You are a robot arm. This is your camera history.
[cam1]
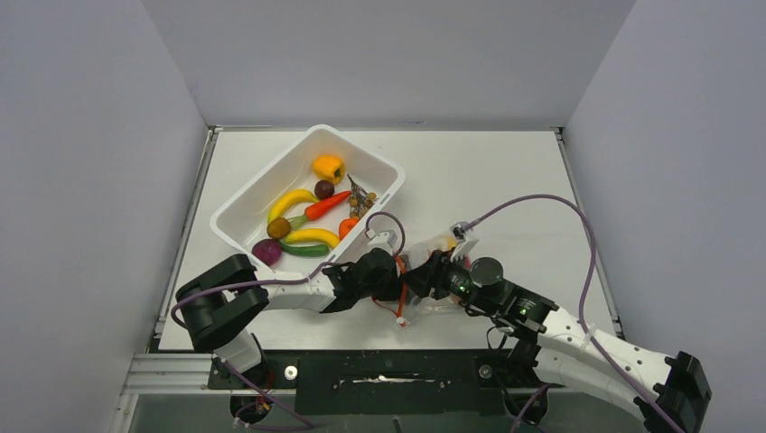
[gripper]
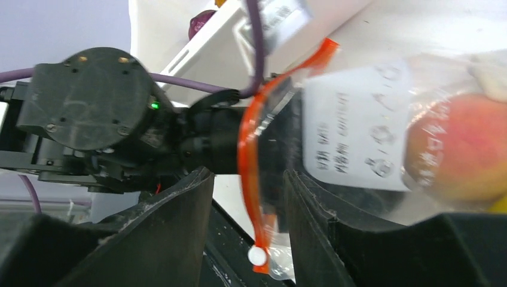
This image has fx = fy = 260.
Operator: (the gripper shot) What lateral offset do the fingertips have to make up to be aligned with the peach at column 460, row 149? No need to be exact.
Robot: 14 cm to the right, more or less.
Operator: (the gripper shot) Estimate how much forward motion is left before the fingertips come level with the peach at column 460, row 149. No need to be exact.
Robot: 2 cm from the fingertips.
